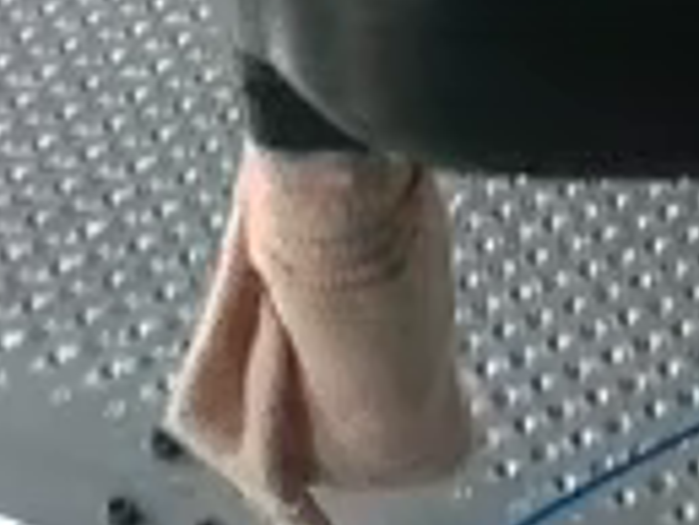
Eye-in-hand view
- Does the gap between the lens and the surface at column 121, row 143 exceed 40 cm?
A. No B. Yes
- B
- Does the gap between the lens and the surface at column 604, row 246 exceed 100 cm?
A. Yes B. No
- B
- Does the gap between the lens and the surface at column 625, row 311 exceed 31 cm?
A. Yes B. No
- A
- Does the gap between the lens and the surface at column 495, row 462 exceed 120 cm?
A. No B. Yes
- A
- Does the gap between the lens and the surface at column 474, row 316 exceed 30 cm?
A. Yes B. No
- A
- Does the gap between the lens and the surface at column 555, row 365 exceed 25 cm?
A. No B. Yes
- B
